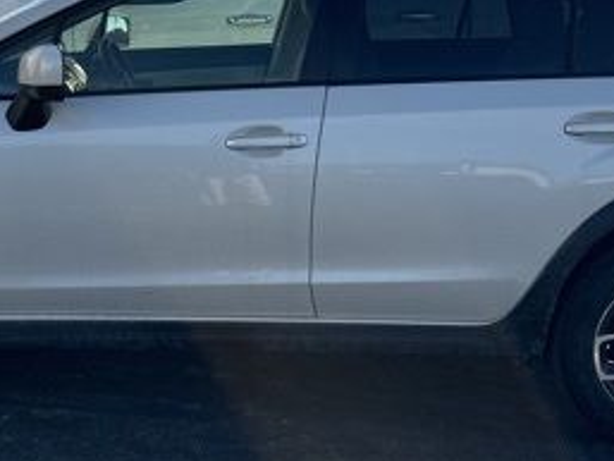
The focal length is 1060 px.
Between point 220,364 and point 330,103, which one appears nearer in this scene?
point 330,103

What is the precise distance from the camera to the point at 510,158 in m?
3.51

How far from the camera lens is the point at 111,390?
164 inches

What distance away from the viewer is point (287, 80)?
357 centimetres

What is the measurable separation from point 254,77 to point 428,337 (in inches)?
41.7

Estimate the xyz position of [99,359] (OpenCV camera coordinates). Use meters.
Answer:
(-0.88, 0.54, 4.49)

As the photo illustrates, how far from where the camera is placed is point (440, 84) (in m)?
3.57

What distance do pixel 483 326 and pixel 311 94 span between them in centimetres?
98

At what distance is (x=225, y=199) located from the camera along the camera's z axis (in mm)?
3489

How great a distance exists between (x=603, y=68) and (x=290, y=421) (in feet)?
5.45

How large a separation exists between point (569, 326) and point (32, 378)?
209 centimetres

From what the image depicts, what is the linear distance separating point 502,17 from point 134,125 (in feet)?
4.32

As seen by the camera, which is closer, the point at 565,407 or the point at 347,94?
the point at 347,94

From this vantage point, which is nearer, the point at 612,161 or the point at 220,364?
the point at 612,161

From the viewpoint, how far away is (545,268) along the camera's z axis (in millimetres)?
3609

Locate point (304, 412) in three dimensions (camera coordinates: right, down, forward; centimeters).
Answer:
(-2, 67, 404)

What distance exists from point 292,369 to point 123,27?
1.58 metres

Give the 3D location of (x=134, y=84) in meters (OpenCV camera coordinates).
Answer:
(-0.59, -0.50, 3.61)

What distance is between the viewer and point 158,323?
3645 millimetres

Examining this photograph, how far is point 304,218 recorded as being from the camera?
352 cm

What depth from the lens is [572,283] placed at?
3685mm
